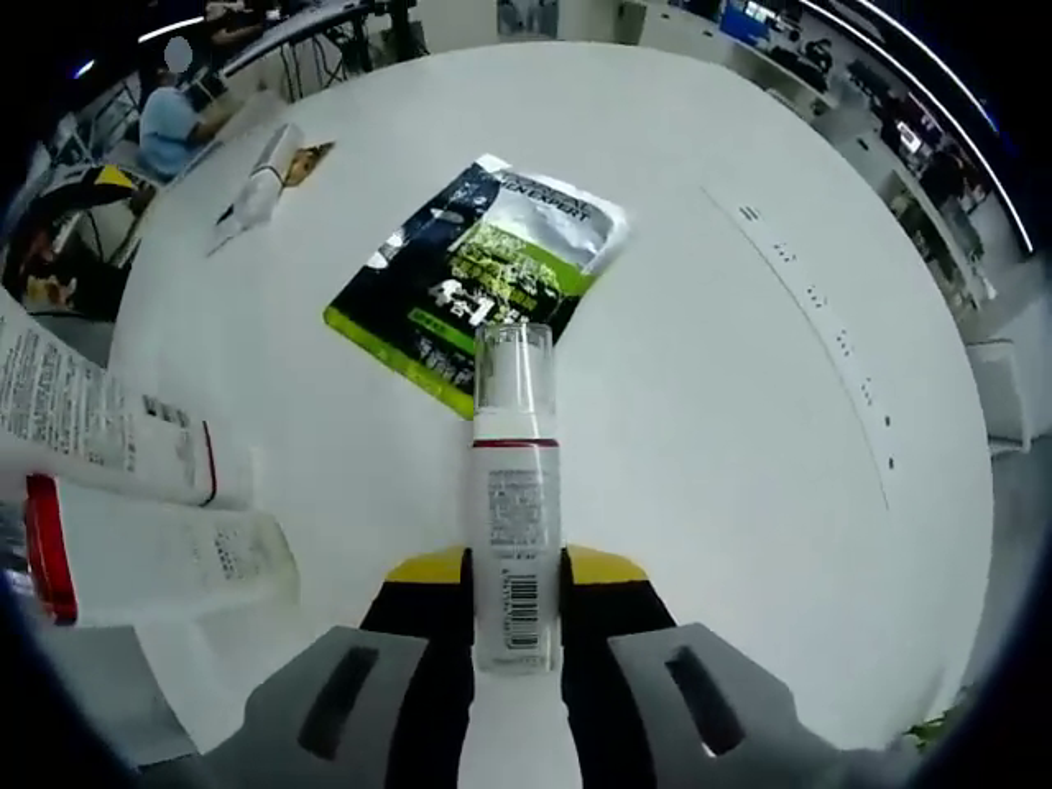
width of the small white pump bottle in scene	2.9 cm
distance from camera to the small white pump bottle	10.2 cm
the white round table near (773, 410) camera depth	15.5 cm
